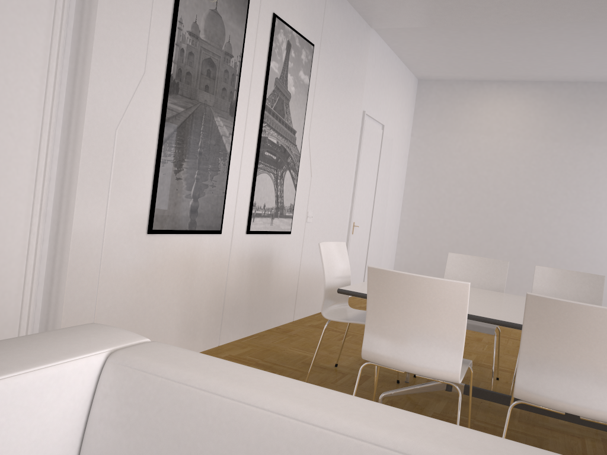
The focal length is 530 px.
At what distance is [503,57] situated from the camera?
718cm

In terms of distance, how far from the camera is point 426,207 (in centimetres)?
879

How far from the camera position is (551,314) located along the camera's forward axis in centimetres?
215

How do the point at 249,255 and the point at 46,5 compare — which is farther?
the point at 249,255

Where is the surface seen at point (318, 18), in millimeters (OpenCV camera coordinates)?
(141, -1857, 4917)

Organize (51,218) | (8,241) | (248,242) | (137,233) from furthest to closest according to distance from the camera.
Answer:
(248,242), (137,233), (51,218), (8,241)

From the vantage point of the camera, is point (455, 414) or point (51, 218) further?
point (455, 414)

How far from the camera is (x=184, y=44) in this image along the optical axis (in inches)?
129

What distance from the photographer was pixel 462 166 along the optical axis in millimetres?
8566

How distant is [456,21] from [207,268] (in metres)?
3.86

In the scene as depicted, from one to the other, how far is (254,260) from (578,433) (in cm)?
259

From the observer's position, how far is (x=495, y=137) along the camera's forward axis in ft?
27.4

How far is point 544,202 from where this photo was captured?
8.02m

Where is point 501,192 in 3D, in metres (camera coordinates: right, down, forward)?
(3.13, -0.38, 8.29)

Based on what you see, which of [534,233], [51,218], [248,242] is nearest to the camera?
[51,218]

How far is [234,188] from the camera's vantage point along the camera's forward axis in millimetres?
3999

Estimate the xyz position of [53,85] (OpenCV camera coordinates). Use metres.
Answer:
(-1.27, -0.66, 2.66)

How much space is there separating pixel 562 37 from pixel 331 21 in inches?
117

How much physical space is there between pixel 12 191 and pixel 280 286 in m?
2.74

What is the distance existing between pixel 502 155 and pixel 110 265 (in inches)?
273

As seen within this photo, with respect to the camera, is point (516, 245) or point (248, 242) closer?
point (248, 242)

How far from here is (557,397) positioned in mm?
2175

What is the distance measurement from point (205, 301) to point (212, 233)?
1.66ft
